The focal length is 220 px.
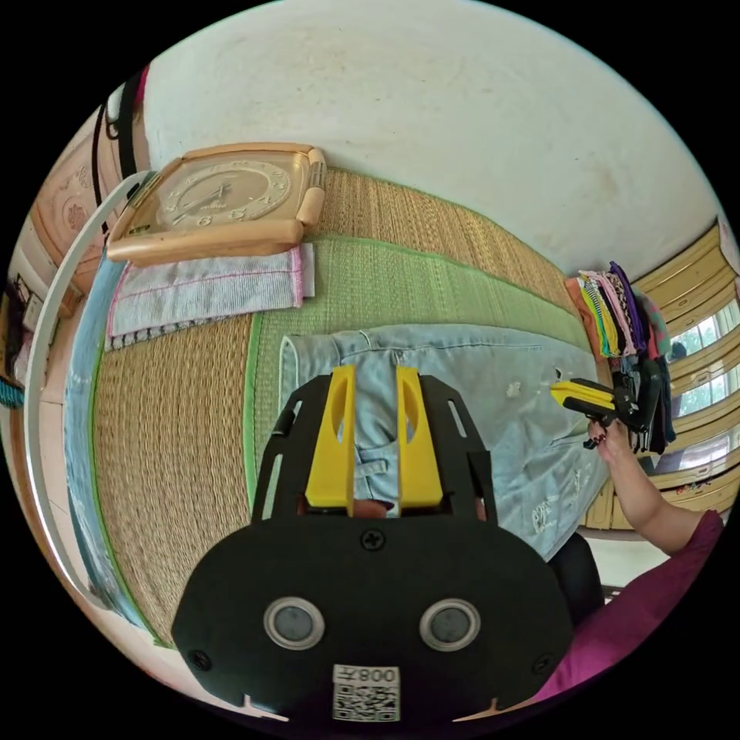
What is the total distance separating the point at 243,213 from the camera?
33.9 centimetres

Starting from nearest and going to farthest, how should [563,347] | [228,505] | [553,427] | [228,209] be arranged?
[228,505] → [228,209] → [553,427] → [563,347]

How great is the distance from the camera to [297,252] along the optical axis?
39.6 centimetres

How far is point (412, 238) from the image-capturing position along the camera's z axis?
0.549 m

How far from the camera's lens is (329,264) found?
0.436 metres

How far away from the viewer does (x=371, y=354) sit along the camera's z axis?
0.376m

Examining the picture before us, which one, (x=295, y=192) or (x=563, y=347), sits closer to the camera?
(x=295, y=192)

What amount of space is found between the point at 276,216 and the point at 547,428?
0.894 metres

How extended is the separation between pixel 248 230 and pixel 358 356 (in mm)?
301

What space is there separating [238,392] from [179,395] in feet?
0.377

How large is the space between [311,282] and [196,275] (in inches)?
9.31

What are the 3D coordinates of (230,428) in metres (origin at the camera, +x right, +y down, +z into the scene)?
(-0.232, 0.085, 0.305)

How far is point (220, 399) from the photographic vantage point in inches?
12.18

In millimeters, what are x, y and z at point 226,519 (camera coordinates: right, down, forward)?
(-239, 234, 259)

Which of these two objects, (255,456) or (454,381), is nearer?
(255,456)

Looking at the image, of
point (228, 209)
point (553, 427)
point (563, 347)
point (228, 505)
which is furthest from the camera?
point (563, 347)

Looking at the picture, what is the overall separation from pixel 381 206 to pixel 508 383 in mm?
642

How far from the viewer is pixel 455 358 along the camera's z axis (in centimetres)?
46.5

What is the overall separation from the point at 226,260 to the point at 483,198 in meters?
0.978

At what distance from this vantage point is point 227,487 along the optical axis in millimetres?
276

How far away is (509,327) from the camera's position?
600 mm

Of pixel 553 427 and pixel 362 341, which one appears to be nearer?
pixel 362 341

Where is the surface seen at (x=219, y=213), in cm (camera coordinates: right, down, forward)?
(-33.6, -35.6, 32.2)
